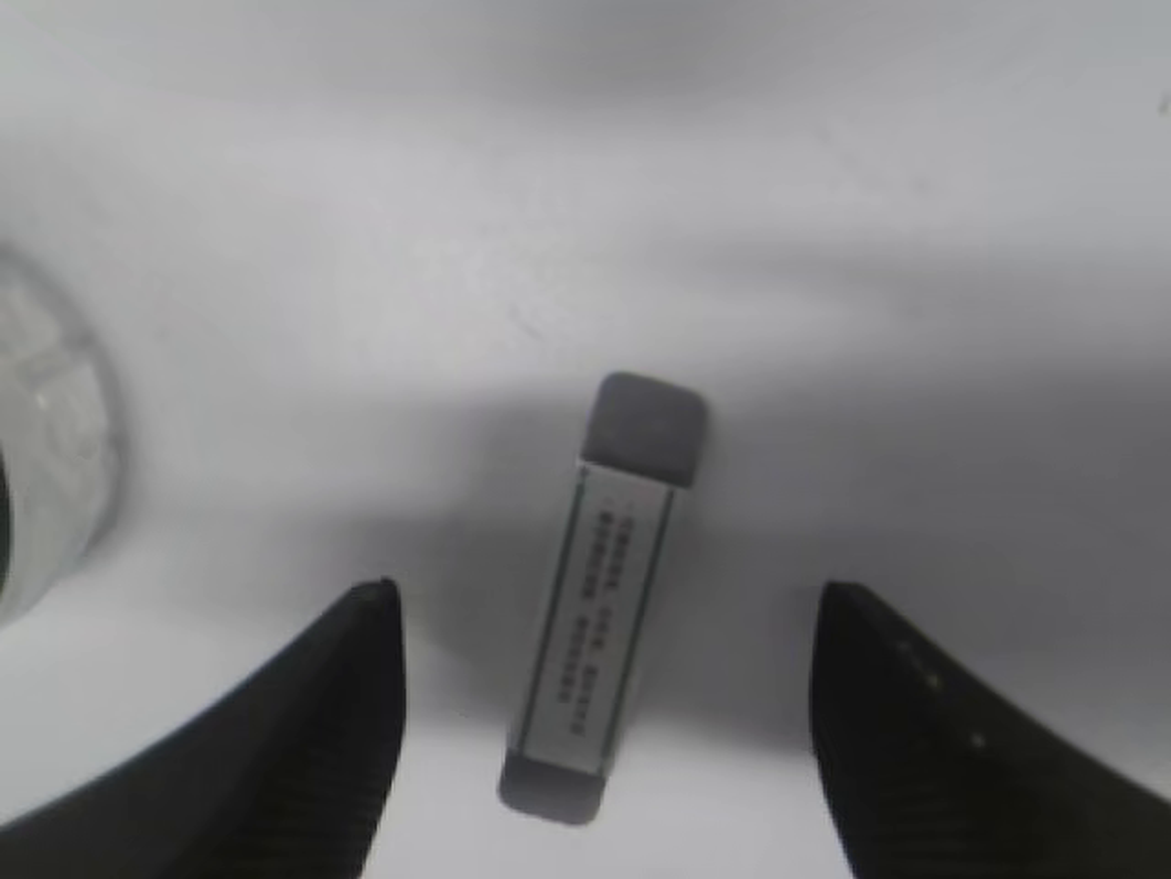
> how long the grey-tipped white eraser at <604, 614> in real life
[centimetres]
6.5
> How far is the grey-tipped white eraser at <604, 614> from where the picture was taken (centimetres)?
12.2
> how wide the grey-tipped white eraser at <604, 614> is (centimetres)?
1.3
